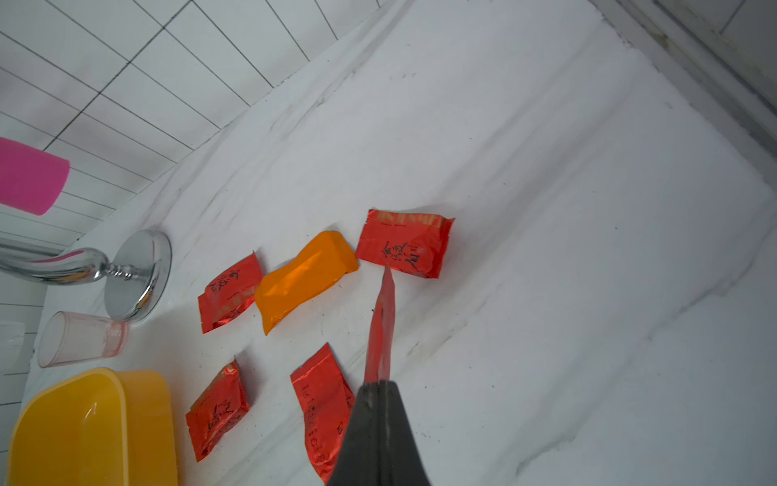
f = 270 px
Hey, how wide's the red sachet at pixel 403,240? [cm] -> 5.7cm
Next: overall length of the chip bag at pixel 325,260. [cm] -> 12.6cm
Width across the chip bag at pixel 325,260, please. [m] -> 0.048m
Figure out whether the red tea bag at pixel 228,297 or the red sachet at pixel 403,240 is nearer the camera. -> the red sachet
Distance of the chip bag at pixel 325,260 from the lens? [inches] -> 11.6in
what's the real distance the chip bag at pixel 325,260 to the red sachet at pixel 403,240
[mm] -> 88mm
